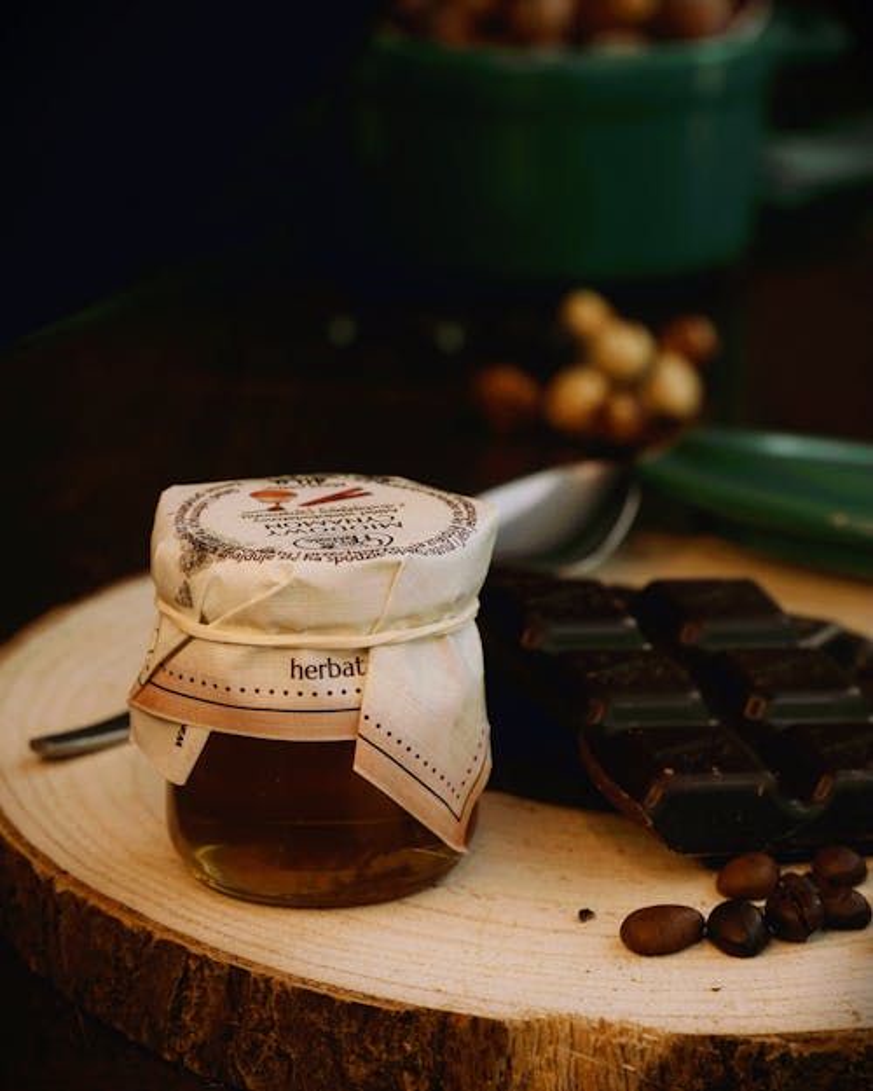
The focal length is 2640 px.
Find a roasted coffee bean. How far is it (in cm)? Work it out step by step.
Location: (662, 929)
Edge pixels: (620, 934), (704, 924)
Span in pixels = √((704 − 620)² + (934 − 924)²) = 85 px
True span ≈ 1.1 cm
Distance = focal length × true span ÷ span in pixels = 2640 × 1.1 ÷ 85 = 34.2 cm
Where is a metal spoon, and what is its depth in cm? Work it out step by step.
Location: (564, 515)
Edge pixels: (498, 533), (639, 496)
Span in pixels = √((639 − 498)² + (533 − 496)²) = 146 px
True span ≈ 2.7 cm
Distance = focal length × true span ÷ span in pixels = 2640 × 2.7 ÷ 146 = 48.8 cm
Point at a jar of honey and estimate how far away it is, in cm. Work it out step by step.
Location: (318, 685)
Edge pixels: (318, 475), (318, 905)
Span in pixels = 905 − 475 = 430 px
True span ≈ 5.8 cm
Distance = focal length × true span ÷ span in pixels = 2640 × 5.8 ÷ 430 = 35.6 cm
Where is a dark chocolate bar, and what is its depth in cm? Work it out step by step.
Location: (559, 613)
Edge pixels: (482, 599), (639, 629)
Span in pixels = √((639 − 482)² + (629 − 599)²) = 160 px
True span ≈ 2.5 cm
Distance = focal length × true span ÷ span in pixels = 2640 × 2.5 ÷ 160 = 41.2 cm
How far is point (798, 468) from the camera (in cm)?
50.7
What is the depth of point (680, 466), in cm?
50.9
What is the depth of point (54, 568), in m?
0.537
